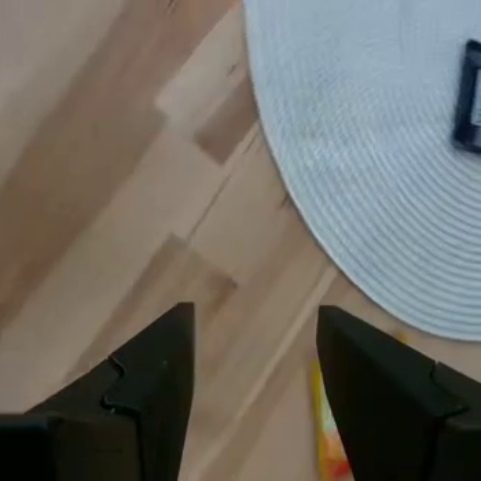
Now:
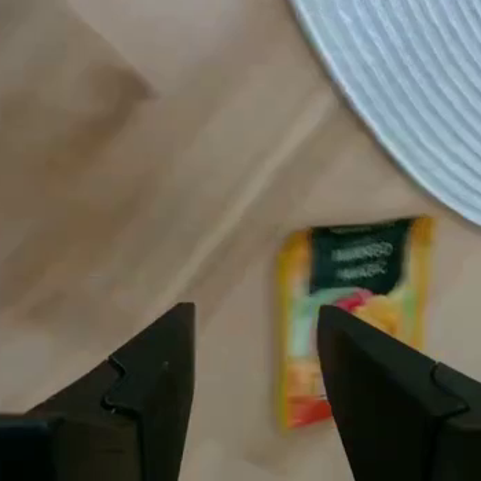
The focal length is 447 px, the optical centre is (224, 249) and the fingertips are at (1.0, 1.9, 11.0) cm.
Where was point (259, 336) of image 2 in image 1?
[303, 419]
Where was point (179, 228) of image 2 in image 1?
[253, 360]
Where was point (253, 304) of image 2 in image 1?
[297, 400]
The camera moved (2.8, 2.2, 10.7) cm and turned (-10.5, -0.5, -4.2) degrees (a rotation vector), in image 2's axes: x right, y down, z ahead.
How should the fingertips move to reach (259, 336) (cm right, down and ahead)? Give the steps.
Match in image 1: (303, 419)
Lens distortion: small
Corrected for the turn = (303, 419) rotated by (10.5, 0.5, 4.2) degrees = (294, 336)
Disparity in x = 294 - 259 = 35 px
Pixels from centre = 294 - 224 = 70 px
Depth = (focal length * move right - pixels from centre * move ahead) / disparity = (447 * 2.8 - 70 * 10.7) / 35 = (1251.6 - 749) / 35 = 502.6 / 35 = 14.4 cm
Right of the camera = (x - centre x) * depth / focal length = (259 - 224) * 14.4 / 447 = 1.1 cm
Down from the camera = (y - centre y) * depth / focal length = (336 - 249) * 14.4 / 447 = 2.8 cm
From the fingertips = (right, down, depth) - fingertips = (1.1, 2.8, 14.4) - (1.0, 1.9, 11.0) = (0.1, 0.9, 3.4) cm
Between the fingers? no
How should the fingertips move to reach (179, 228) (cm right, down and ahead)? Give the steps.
Match in image 1: (253, 360)
Lens distortion: small
Corrected for the turn = (253, 360) rotated by (10.5, 0.5, 4.2) degrees = (251, 278)
Disparity in x = 251 - 179 = 72 px
Pixels from centre = 251 - 224 = 27 px
Depth = (focal length * move right - pixels from centre * move ahead) / disparity = (447 * 2.8 - 27 * 10.7) / 72 = (1251.6 - 288.9) / 72 = 962.7 / 72 = 13.4 cm
Right of the camera = (x - centre x) * depth / focal length = (179 - 224) * 13.4 / 447 = -1.3 cm
Down from the camera = (y - centre y) * depth / focal length = (228 - 249) * 13.4 / 447 = -0.6 cm
From the fingertips = (right, down, depth) - fingertips = (-1.3, -0.6, 13.4) - (1.0, 1.9, 11.0) = (-2.3, -2.5, 2.4) cm
Between the fingers? no
